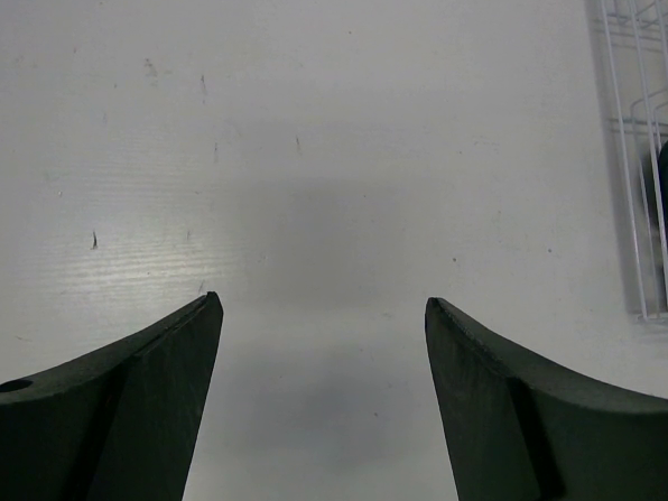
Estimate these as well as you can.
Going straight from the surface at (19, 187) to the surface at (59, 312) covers 9.0 cm.
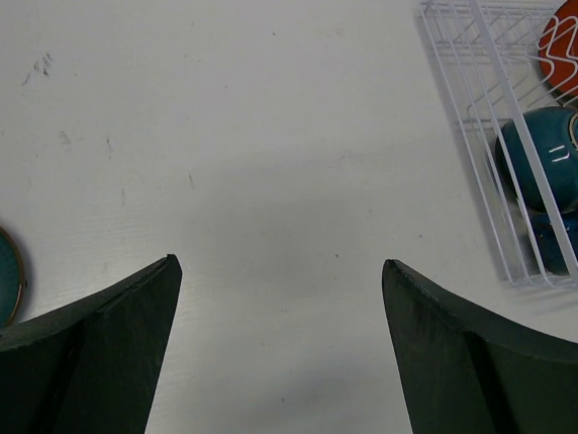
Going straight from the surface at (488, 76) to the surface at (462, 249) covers 25.0 cm.
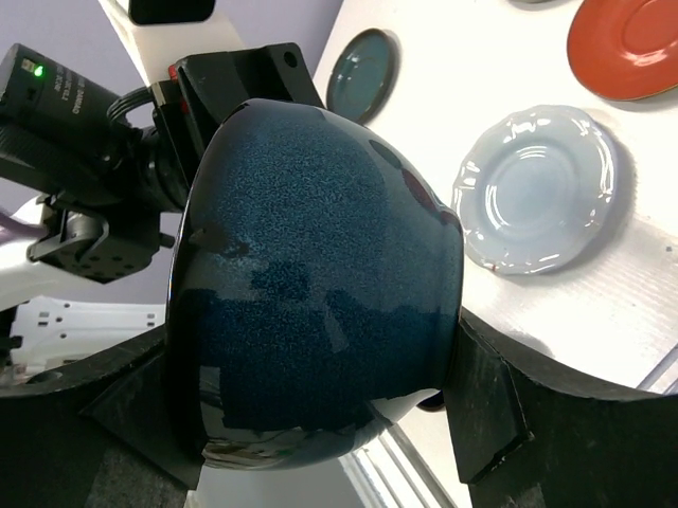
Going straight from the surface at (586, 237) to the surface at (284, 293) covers 29.9 cm.
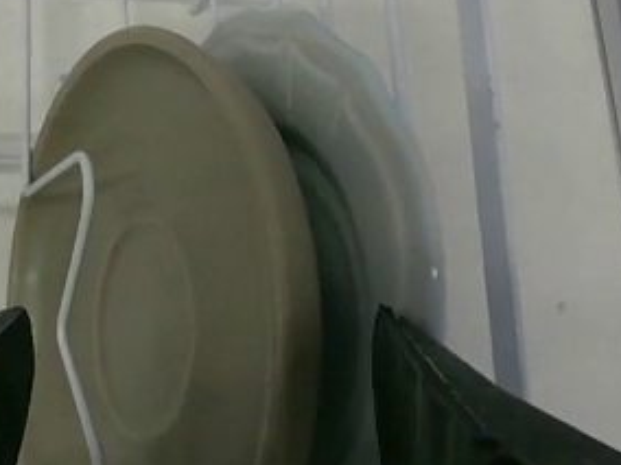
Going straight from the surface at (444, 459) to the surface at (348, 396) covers 6.2 cm.
